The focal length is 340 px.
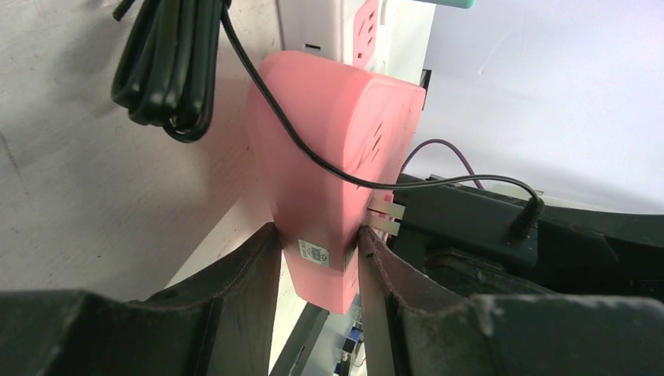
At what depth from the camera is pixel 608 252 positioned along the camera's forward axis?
0.449ft

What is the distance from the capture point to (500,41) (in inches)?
22.96

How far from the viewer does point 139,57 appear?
6.9 centimetres

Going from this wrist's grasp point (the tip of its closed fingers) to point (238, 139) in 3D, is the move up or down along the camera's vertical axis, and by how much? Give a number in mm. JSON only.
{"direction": "up", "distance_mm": 39}

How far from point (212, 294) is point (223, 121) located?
0.077 meters

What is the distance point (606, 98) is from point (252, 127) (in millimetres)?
699

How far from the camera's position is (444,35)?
61.7 cm

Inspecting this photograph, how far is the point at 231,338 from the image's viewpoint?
7.3 cm

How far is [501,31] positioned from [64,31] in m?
0.656

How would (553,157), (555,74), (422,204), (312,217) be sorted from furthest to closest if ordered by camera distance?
(553,157) > (555,74) > (422,204) > (312,217)

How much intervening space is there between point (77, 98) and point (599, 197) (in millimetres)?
868

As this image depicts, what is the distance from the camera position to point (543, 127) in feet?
2.124

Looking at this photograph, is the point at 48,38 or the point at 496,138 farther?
the point at 496,138

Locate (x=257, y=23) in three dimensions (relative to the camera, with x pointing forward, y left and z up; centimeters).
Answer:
(13.1, 2.8, 6.6)

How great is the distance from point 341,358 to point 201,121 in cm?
89.7

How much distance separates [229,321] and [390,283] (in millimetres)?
38

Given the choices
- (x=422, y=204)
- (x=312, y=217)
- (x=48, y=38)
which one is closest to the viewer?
(x=48, y=38)

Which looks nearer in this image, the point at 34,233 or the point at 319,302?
the point at 34,233

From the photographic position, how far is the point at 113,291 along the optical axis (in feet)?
0.349

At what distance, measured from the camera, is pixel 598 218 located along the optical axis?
0.138 meters

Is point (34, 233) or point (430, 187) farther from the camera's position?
point (430, 187)

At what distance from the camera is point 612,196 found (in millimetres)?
679

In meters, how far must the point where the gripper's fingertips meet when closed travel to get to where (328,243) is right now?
0.025

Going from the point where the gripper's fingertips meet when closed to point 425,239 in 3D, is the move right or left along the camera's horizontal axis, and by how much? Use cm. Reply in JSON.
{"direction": "right", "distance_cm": 4.2}

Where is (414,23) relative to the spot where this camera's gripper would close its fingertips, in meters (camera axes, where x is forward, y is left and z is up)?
(0.260, -0.108, 0.222)

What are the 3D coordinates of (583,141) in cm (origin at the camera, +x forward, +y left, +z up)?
(63.2, -47.9, 9.6)

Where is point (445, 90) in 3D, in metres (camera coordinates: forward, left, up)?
(0.688, -0.235, 0.207)
